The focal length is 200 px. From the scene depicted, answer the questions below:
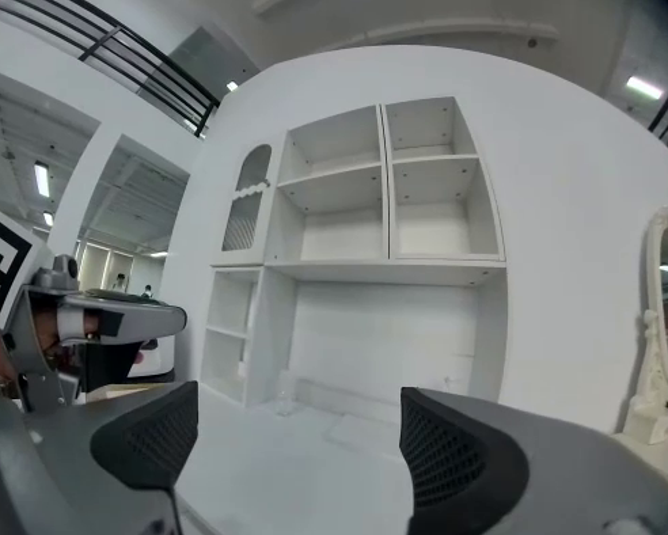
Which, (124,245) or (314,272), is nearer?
(314,272)

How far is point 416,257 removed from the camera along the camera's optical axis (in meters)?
0.497

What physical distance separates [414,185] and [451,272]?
321 millimetres

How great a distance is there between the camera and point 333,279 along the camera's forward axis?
74.7cm

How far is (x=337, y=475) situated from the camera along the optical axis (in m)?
0.315

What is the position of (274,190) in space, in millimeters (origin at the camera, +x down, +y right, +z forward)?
(-286, -208, 716)

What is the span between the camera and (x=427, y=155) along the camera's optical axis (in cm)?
81.0

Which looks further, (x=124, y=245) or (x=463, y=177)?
(x=124, y=245)

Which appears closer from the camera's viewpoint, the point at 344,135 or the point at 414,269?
the point at 414,269

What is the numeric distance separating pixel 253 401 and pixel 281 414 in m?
0.111

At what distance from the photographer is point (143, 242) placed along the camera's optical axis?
3.765m

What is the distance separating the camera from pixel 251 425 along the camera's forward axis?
44.9 cm

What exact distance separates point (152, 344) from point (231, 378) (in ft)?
1.550

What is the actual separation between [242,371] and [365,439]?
2.050 feet

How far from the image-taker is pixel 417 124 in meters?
0.718

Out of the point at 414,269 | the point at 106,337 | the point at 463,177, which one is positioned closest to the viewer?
the point at 106,337

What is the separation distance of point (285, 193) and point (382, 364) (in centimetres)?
72.2

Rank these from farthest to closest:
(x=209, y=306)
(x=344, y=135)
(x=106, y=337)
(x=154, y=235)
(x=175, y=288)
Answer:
(x=154, y=235) > (x=175, y=288) > (x=344, y=135) > (x=209, y=306) > (x=106, y=337)

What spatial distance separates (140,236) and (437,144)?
546.9 centimetres

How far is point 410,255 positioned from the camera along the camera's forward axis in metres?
0.503

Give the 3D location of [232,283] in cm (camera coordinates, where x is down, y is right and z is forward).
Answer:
(6.3, -43.8, 81.9)

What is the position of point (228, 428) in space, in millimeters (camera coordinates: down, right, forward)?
(434, -270, 404)

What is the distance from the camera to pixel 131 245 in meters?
3.807
